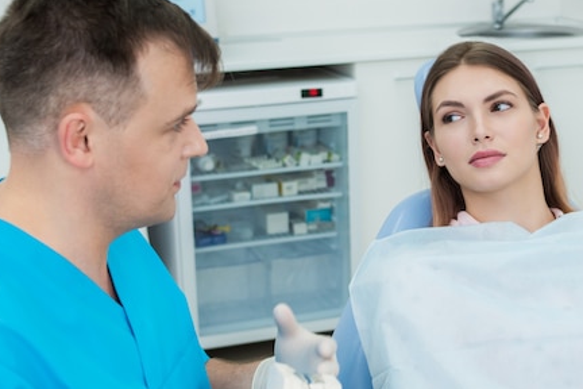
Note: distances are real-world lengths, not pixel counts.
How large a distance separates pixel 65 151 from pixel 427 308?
74 centimetres

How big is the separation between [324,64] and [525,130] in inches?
58.1

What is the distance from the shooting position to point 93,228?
142 centimetres

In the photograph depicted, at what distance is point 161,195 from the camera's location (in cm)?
140

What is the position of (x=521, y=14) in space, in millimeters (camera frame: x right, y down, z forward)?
(881, -690, 4231)

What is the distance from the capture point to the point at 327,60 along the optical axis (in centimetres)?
349

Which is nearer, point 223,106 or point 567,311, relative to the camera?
point 567,311

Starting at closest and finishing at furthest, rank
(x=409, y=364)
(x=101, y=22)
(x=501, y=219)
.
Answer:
(x=101, y=22) → (x=409, y=364) → (x=501, y=219)

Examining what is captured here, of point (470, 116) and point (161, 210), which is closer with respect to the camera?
point (161, 210)

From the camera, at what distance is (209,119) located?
3.38 m

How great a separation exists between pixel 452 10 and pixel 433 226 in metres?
2.19

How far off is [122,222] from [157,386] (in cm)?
22

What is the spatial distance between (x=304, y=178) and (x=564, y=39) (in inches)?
39.3

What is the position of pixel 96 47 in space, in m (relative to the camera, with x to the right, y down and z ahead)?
(-0.23, -0.17, 1.31)

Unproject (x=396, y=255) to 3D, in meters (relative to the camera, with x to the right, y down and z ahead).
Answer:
(0.18, 0.11, 1.91)

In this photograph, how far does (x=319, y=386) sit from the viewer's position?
1356mm

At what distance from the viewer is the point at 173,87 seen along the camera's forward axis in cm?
137

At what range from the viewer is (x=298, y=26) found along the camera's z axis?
402 cm

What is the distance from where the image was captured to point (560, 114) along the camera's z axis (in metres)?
3.72

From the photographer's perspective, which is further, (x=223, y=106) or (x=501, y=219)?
(x=223, y=106)

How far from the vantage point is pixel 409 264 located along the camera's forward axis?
1868 millimetres

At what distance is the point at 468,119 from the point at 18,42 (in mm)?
1012

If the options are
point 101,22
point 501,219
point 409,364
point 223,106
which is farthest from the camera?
point 223,106
